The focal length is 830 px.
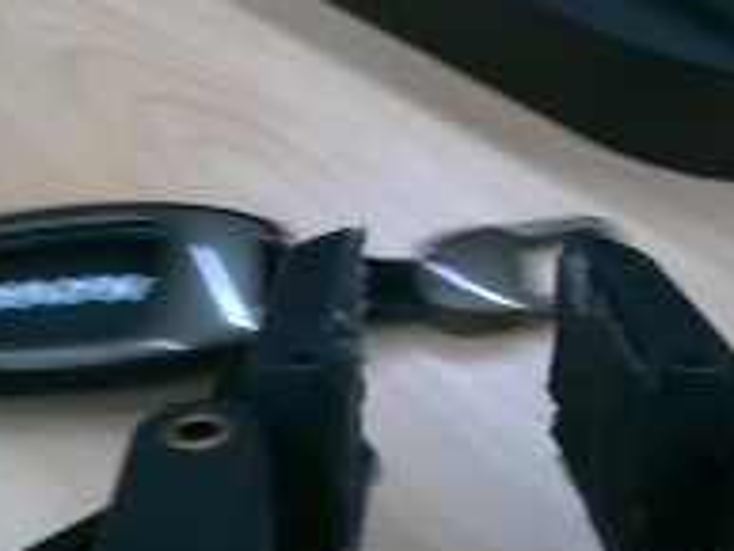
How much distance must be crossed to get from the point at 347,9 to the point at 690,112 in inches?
3.64

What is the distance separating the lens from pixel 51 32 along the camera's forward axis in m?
0.219

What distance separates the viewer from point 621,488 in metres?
0.080

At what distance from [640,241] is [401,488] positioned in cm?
7.3

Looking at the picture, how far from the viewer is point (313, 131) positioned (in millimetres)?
194

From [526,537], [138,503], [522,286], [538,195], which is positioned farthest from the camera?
[538,195]

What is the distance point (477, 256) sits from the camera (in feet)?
0.528

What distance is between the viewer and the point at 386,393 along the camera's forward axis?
0.155 m

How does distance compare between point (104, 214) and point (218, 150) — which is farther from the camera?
point (218, 150)

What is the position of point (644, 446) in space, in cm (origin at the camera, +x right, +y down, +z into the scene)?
(2.5, 1.6, 7.4)

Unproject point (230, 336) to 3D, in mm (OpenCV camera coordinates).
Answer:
(-24, 11, 150)

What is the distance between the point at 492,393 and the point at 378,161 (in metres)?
0.063

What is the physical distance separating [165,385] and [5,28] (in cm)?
12.1

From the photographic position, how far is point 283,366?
0.074 meters

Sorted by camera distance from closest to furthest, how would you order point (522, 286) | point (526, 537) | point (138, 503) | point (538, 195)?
point (138, 503) < point (526, 537) < point (522, 286) < point (538, 195)

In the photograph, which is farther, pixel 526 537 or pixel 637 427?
pixel 526 537

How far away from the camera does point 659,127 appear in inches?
6.86

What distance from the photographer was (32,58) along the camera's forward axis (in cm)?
21.4

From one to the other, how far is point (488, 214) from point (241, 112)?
6.5cm

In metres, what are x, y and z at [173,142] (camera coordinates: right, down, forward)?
(-0.045, -0.031, 0.195)

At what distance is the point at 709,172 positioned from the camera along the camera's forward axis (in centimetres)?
17.9

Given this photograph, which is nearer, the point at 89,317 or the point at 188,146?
the point at 89,317

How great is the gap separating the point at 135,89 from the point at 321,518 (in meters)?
0.155
